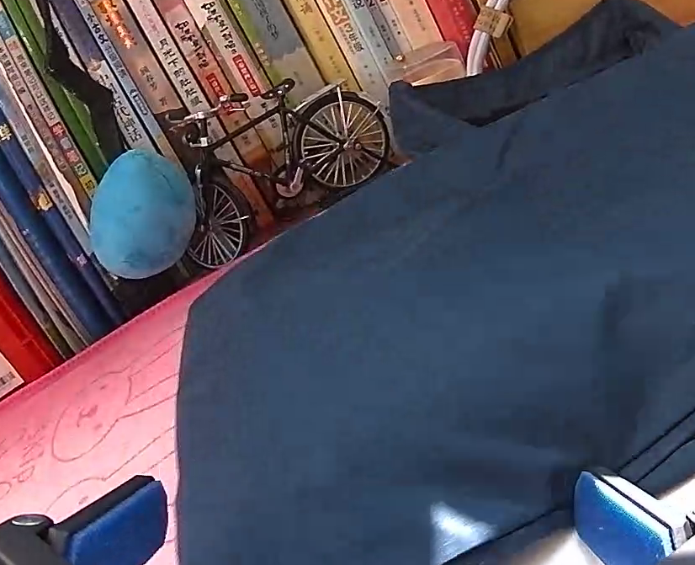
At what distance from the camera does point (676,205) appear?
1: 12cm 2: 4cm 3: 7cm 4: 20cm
4: 20cm

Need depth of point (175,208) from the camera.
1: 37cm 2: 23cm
1: 37cm

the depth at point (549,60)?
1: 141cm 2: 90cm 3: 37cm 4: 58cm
3: 37cm

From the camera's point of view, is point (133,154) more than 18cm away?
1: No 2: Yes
2: Yes

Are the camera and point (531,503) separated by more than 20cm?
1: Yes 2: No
2: No

